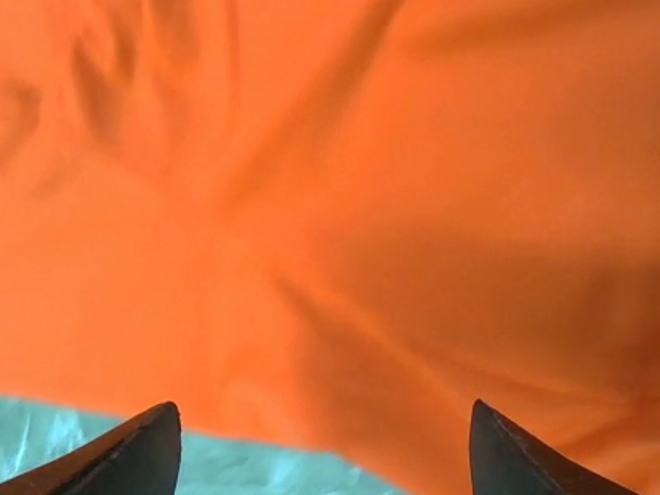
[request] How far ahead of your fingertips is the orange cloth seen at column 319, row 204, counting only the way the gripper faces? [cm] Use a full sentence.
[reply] The gripper's remaining advance to be level with the orange cloth seen at column 319, row 204 is 7.6cm.
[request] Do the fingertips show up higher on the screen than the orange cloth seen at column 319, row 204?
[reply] No.
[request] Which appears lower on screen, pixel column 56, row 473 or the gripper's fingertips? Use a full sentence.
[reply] In the picture, pixel column 56, row 473 appears lower than the gripper's fingertips.
